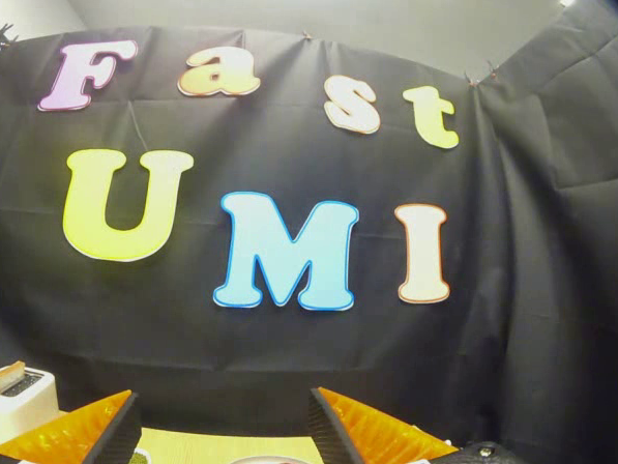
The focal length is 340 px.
Operator: Who's farther from the camera here, point (x=23, y=170) or point (x=211, y=76)?
Robot: point (x=211, y=76)
Operator: Who's farther from the camera here, point (x=42, y=244) or point (x=376, y=291)?
Robot: point (x=376, y=291)
Operator: Who's farther from the camera here, point (x=178, y=290) or point (x=359, y=161)?
Robot: point (x=359, y=161)
Operator: how far away is point (x=296, y=274) from the camera in this shot
[inches] Just the number.
Robot: 30.6
Operator: Point (x=296, y=274) from point (x=42, y=244), distance in inches? Just the number.
Robot: 24.1
Operator: Please give distance of point (x=211, y=76) from point (x=359, y=161). [inches] Just the number.
Robot: 19.6
Operator: how far point (x=376, y=291) from point (x=23, y=170)
[inches] Just the number.
Robot: 38.6
